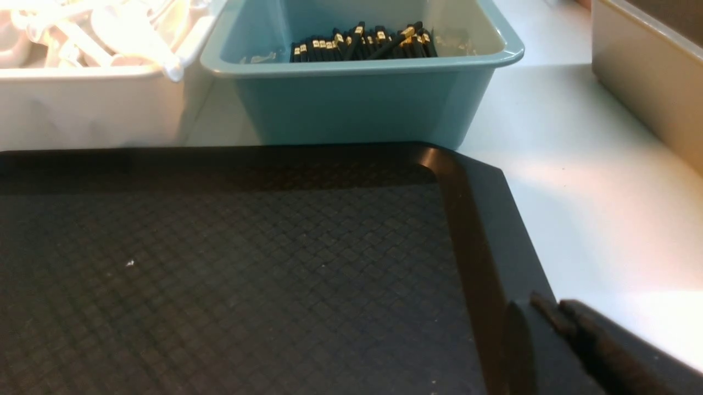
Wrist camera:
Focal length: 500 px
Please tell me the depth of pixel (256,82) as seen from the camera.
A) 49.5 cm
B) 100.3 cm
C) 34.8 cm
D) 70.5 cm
C)
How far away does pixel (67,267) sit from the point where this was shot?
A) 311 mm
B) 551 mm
A)
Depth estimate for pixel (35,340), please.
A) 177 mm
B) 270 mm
B)
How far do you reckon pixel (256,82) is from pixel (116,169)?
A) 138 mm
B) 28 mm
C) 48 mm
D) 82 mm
A)
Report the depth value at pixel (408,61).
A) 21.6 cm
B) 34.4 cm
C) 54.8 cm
B)
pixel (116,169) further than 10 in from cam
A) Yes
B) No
A)
